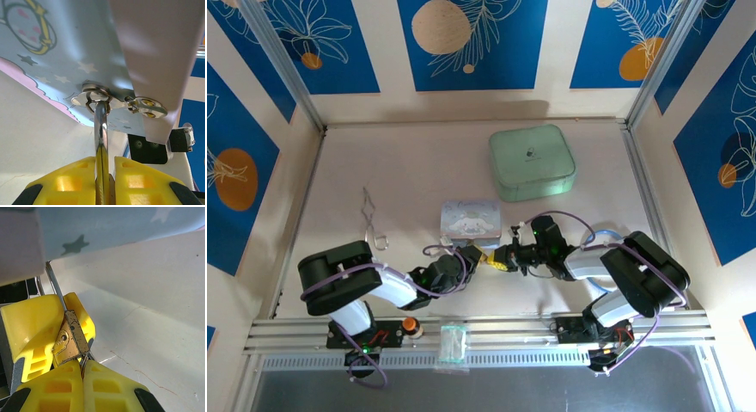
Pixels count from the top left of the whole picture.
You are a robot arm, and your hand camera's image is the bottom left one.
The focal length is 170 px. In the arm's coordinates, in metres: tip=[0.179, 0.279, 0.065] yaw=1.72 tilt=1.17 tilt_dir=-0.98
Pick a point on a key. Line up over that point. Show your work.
Key: pixel (85, 359)
Where the gripper would land: (160, 333)
Offset right in the image ≈ -0.001 m
Offset up in the image ≈ 0.009 m, after correcting for the viewing angle (in raw pixels, the point is below the landing spot)
Image right, in the arm's axes = (cos(yaw), sin(yaw)) = (cos(1.72), sin(1.72)) = (-0.149, 0.989)
Image up, in the arm's axes = (-sin(yaw), cos(yaw)) = (-0.989, -0.149)
Move = offset right × image right + offset up × image up = -0.001 × (-0.149, 0.989) + 0.009 × (-0.989, -0.149) = (-0.009, -0.002) m
Goal = tip + move = (0.179, 0.279) + (-0.009, -0.002) = (0.170, 0.277) m
Length of the move = √((-0.009)² + (-0.002)²) = 0.009 m
Lined up before moving (within 0.02 m)? 0.009 < 0.02, so yes
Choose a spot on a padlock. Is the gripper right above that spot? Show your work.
Padlock: pixel (73, 337)
Where the gripper would land: (160, 333)
Offset right in the image ≈ -0.011 m
Offset up in the image ≈ 0.018 m, after correcting for the viewing angle (in raw pixels, the point is below the landing spot)
Image right, in the arm's axes = (cos(yaw), sin(yaw)) = (cos(1.72), sin(1.72)) = (-0.149, 0.989)
Image up, in the arm's axes = (-sin(yaw), cos(yaw)) = (-0.989, -0.149)
Move = offset right × image right + offset up × image up = -0.011 × (-0.149, 0.989) + 0.018 × (-0.989, -0.149) = (-0.016, -0.014) m
Goal = tip + move = (0.179, 0.279) + (-0.016, -0.014) = (0.163, 0.265) m
Length of the move = √((-0.016)² + (-0.014)²) = 0.021 m
Lined up (within 0.02 m)? 0.021 ≥ 0.02, so no
